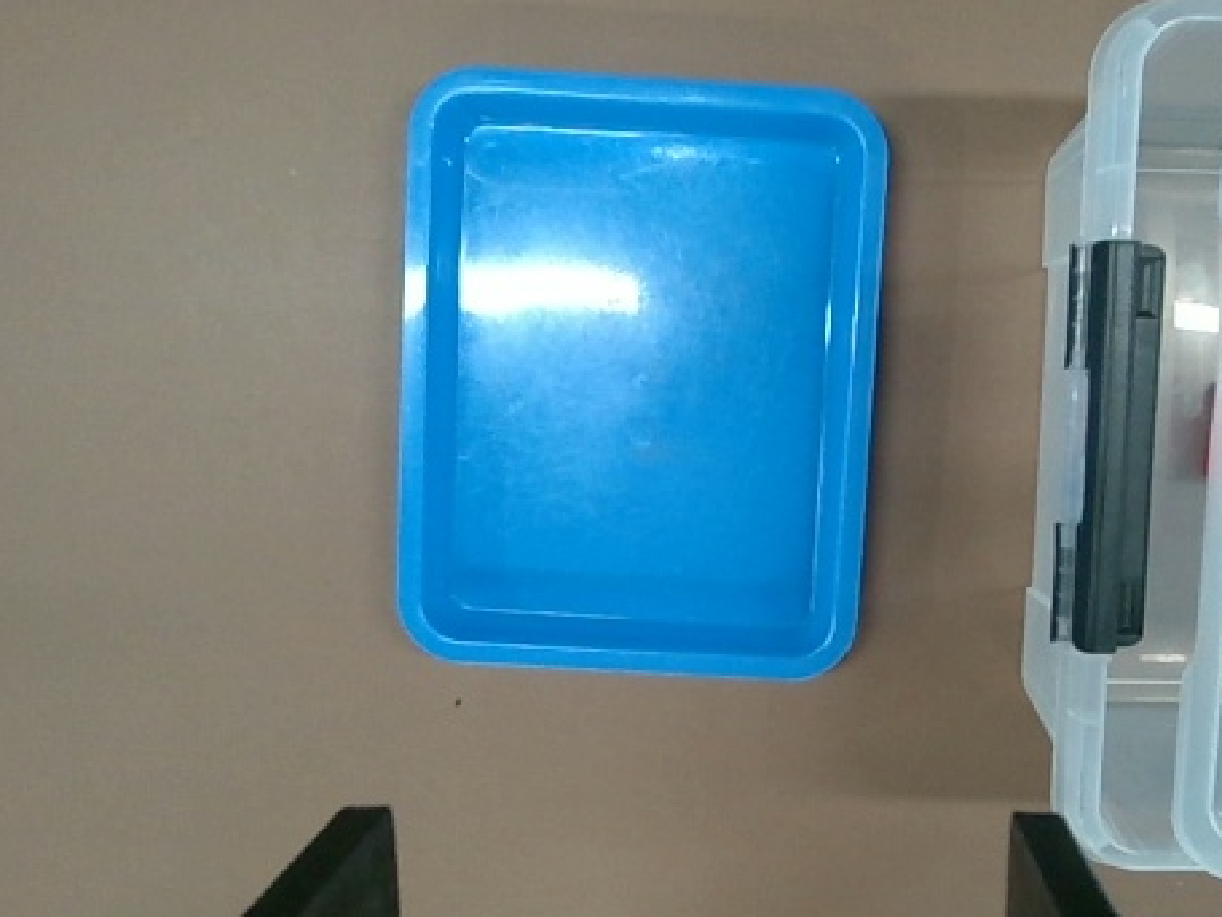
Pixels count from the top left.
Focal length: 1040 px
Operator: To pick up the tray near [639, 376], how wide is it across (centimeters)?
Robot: 26.3 cm.
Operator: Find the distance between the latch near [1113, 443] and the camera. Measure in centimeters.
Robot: 44.4 cm.
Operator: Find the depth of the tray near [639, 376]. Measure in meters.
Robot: 0.605 m.
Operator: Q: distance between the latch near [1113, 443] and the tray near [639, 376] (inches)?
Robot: 11.0 in.
